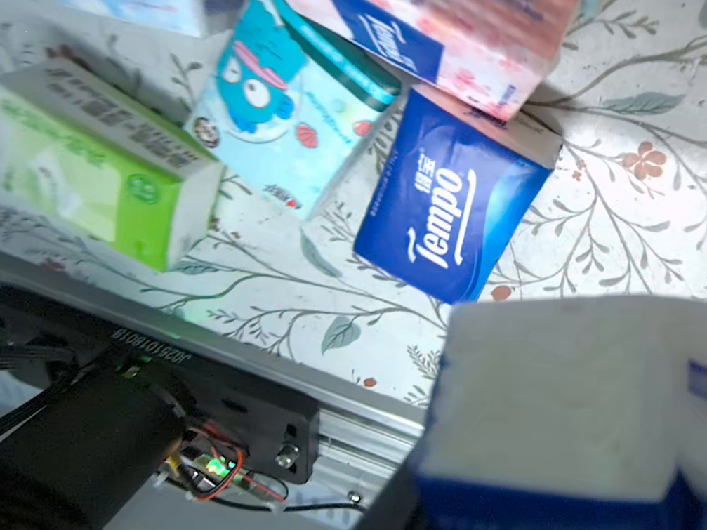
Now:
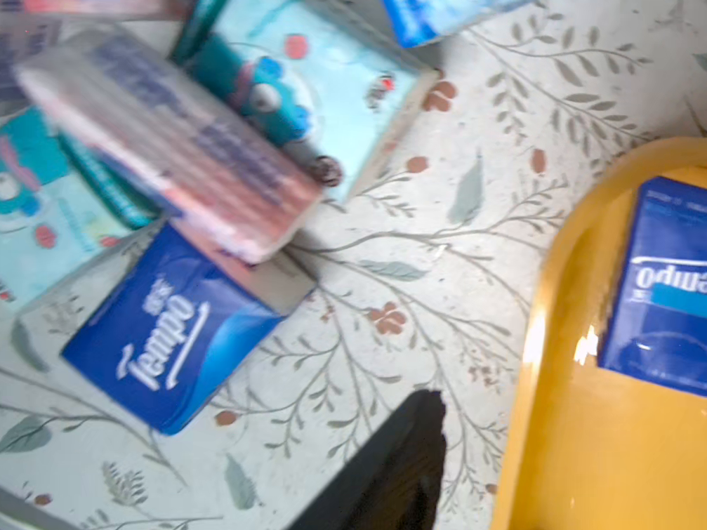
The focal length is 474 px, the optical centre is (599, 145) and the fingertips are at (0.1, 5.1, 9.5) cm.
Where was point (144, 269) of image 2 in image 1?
[405, 147]
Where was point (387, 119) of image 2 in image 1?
out of view
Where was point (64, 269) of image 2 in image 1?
[333, 166]
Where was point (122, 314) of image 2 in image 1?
[397, 198]
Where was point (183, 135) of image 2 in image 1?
out of view
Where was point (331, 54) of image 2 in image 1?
out of view
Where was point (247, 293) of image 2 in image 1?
[509, 151]
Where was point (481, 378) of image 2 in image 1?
out of view
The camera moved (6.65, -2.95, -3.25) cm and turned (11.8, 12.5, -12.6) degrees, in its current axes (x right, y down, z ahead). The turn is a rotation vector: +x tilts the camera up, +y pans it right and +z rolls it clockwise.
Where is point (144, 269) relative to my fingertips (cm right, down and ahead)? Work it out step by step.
In image 1: (405, 147)
Lens distortion: small
Corrected for the turn = (405, 147) rotated by (-11.8, -12.5, 12.6) degrees = (260, 191)
Disparity in x = 260 - 144 = 116 px
Pixels from centre = 260 - 599 = -339 px
Depth = (focal length * move right - pixels from centre * move ahead) / disparity = (474 * 6.65 - (-339) * (-3.25)) / 116 = (3152.1 - 1101.75) / 116 = 2050.35 / 116 = 17.7 cm
Right of the camera ≈ -17.0 cm
Down from the camera ≈ 4.4 cm
Offset = (right, down, depth) - fingertips = (-17.0, 4.4, 17.7) - (0.1, 5.1, 9.5) = (-17.1, -0.7, 8.2) cm
Between the fingers? no
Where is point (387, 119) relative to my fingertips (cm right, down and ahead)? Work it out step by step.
In image 1: out of view, so can't triangulate
Estimated depth ≈ 16.6 cm
Right of the camera = (x - centre x) * depth / focal length = (387 - 599) * 16.6 / 474 = -7.4 cm
Down from the camera = (y - centre y) * depth / focal length = (119 - 145) * 16.6 / 474 = -0.9 cm
Offset = (right, down, depth) - fingertips = (-7.4, -0.9, 16.6) - (0.1, 5.1, 9.5) = (-7.5, -6.0, 7.1) cm
Between the fingers? no
